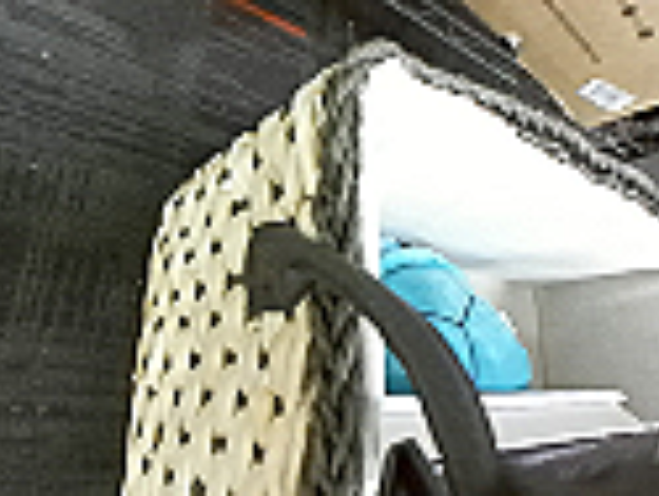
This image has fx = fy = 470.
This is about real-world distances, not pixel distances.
A straight line from the spot at pixel column 18, row 124 to the spot at pixel column 561, row 50 would be 20.6in long.
The spot at pixel column 2, row 324 lies at roughly 15.9in from the camera.
Looking at the spot at pixel column 13, row 277 and the spot at pixel column 260, row 29, the one further back is the spot at pixel column 260, row 29.
Of the spot at pixel column 587, row 50 and the spot at pixel column 229, row 71, the more remote from the camera is the spot at pixel column 229, row 71.
Taking depth into account, the spot at pixel column 2, row 324 and the spot at pixel column 13, row 277 are 1.6in apart.
